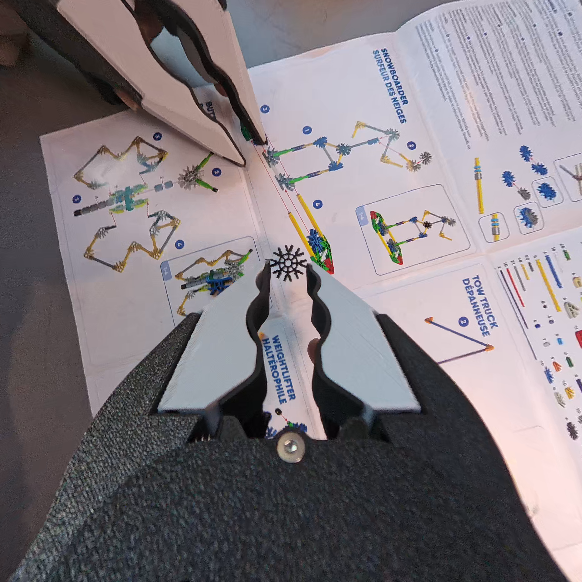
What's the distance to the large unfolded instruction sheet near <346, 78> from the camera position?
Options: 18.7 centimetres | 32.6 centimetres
18.7 centimetres
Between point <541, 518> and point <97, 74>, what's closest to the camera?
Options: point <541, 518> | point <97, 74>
point <97, 74>
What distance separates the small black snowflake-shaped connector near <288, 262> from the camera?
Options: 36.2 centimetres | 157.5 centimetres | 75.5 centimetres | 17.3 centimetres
17.3 centimetres
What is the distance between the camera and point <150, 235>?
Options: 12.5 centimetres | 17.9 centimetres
17.9 centimetres
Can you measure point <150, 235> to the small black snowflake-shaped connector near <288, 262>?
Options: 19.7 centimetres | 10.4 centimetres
10.4 centimetres
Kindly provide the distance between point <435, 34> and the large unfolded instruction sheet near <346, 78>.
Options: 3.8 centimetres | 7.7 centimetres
7.7 centimetres
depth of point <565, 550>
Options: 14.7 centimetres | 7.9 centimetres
14.7 centimetres
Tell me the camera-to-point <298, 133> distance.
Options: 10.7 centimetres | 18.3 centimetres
18.3 centimetres
